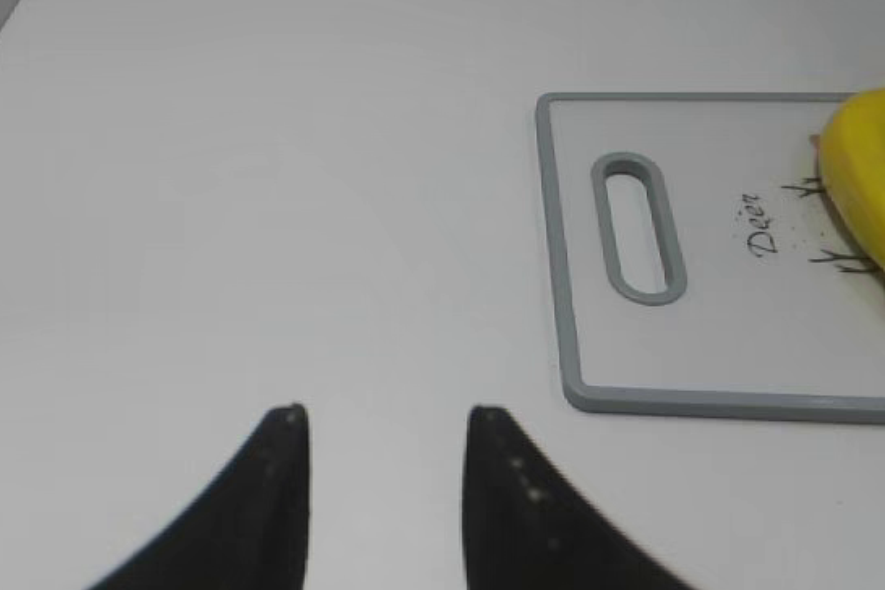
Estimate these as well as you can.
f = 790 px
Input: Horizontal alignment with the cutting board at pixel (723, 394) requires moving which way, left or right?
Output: Right
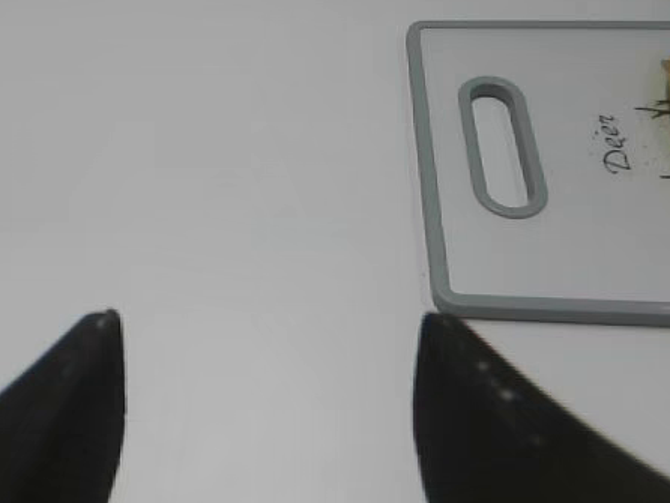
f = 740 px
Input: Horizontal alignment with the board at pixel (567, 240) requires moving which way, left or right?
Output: Right
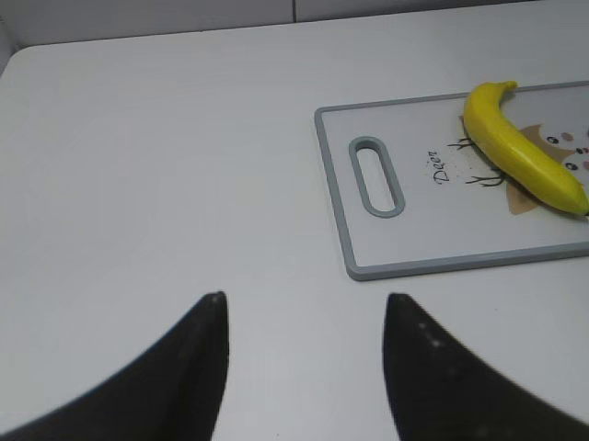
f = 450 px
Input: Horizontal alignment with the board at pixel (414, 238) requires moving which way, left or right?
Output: Right
